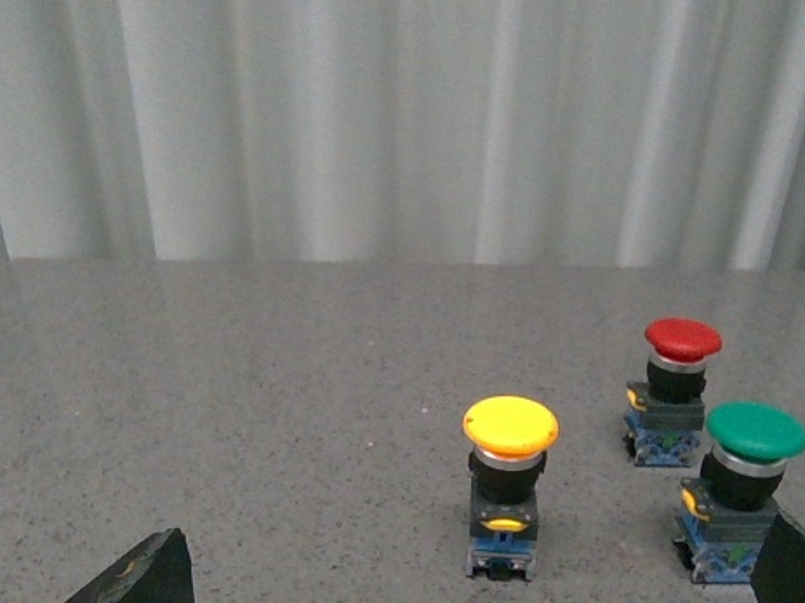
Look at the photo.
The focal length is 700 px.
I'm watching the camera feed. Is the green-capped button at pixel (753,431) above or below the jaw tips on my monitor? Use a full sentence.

The green-capped button at pixel (753,431) appears above the jaw tips in the picture.

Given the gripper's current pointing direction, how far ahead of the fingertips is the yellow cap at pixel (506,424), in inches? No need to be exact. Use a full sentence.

Along where the gripper points, the separation between its tips and the yellow cap at pixel (506,424) is 6in.

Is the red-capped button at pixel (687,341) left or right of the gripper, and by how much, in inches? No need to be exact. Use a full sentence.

The off-center distance of the red-capped button at pixel (687,341) from the gripper centerline is 5in right.

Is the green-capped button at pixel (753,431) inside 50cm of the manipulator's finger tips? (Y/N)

Y

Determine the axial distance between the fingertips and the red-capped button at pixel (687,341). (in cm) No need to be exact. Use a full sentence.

Measured along the approach axis, the fingertips are short of the red-capped button at pixel (687,341) by 24cm.

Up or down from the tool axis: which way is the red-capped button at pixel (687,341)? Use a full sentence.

For pointing at the red-capped button at pixel (687,341), the required vertical shift in the gripper's frame is down.

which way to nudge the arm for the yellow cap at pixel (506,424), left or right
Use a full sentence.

The side of the gripper that the yellow cap at pixel (506,424) is on is the right.

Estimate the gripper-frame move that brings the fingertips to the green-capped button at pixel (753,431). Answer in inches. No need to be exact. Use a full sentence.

Using the gripper's own axes, the move from the fingertips to the green-capped button at pixel (753,431) is 5in right, 3in down and 6in forward.

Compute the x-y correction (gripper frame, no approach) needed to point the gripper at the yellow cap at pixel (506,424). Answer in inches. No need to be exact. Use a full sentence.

To center the yellow cap at pixel (506,424) on the tool axis, the gripper moves 1in right and 3in down.

